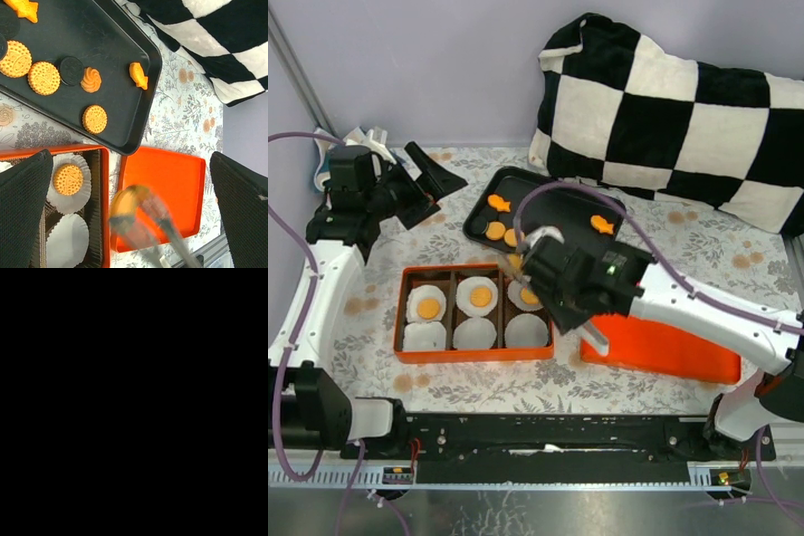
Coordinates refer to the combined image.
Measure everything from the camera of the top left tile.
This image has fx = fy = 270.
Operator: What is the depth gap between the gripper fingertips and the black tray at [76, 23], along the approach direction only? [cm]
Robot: 32.2
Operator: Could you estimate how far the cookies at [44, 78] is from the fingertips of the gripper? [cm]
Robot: 28.0
